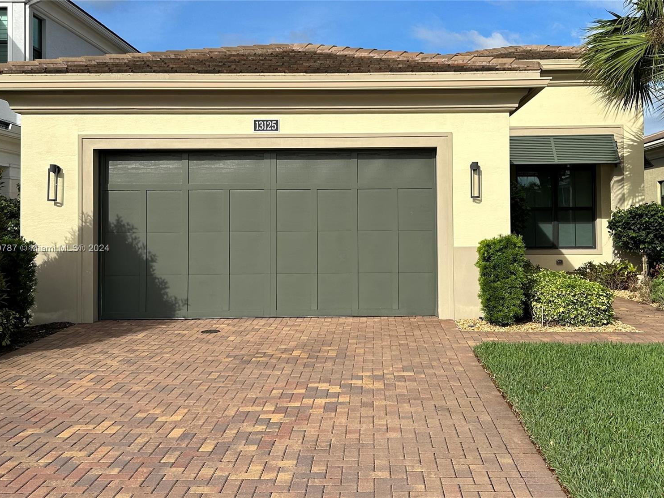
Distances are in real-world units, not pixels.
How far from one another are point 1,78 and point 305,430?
8.65 m

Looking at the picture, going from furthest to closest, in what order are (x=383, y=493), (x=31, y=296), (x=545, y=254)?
(x=545, y=254) → (x=31, y=296) → (x=383, y=493)

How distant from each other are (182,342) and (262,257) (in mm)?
2517

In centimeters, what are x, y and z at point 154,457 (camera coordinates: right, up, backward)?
(-141, -166, -431)

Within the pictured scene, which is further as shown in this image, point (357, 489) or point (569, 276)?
point (569, 276)

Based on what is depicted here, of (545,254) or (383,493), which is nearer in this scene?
(383,493)

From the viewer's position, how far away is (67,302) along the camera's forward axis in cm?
1001

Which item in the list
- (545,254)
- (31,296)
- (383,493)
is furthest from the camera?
(545,254)

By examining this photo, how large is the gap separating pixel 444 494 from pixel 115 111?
900cm

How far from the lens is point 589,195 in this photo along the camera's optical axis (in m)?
14.6

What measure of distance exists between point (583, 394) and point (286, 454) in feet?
10.2

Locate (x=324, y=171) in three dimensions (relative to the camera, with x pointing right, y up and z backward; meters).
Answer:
(-0.15, 1.49, -10.44)

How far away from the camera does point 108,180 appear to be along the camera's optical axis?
10341 millimetres

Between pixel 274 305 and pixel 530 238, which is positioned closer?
pixel 274 305

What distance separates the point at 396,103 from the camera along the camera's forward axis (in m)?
10.2

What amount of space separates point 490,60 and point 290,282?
18.2ft

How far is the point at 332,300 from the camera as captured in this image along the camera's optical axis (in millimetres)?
10376

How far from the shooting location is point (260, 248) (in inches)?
409

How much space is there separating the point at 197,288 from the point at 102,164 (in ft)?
9.73

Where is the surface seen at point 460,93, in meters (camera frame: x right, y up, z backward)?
(2.36, 2.85, -10.04)

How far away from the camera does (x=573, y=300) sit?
923 centimetres

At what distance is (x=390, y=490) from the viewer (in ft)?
12.4

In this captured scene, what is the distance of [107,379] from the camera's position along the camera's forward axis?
6.47 meters
